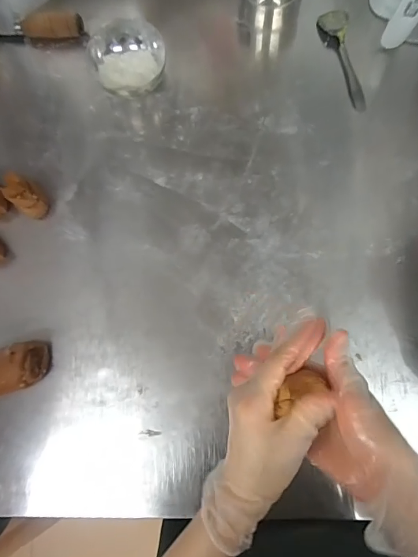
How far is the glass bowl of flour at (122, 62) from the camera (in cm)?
55.5
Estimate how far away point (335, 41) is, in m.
0.549
